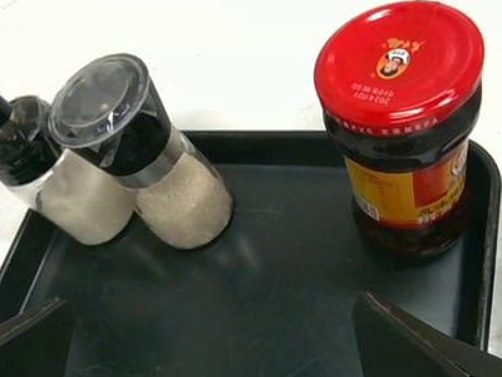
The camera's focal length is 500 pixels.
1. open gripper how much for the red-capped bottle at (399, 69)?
5.8 cm.
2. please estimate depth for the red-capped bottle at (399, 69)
19.4 cm.
